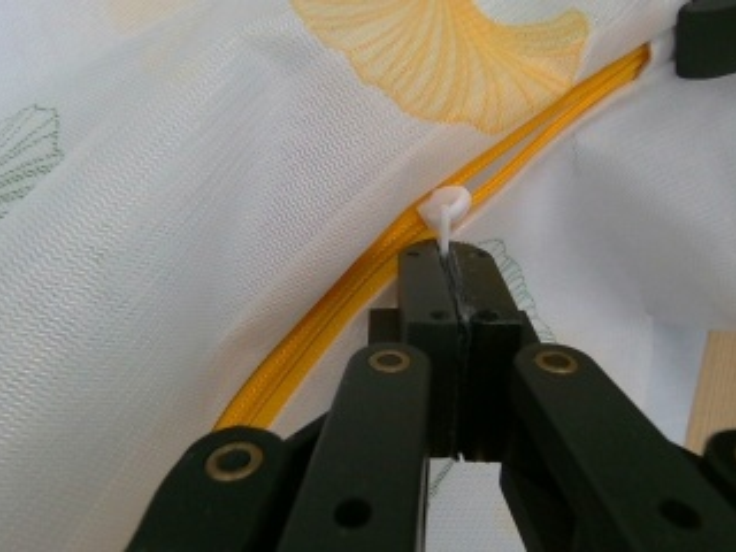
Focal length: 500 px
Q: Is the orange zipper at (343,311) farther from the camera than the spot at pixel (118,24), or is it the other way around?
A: spot at pixel (118,24)
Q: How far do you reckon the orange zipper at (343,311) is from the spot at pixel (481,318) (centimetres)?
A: 3.3
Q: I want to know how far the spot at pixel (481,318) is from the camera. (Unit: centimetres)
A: 8.0
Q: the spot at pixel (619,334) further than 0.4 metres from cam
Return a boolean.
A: False
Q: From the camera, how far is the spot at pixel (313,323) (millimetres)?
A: 101
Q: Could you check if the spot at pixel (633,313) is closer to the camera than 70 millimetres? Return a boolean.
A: False
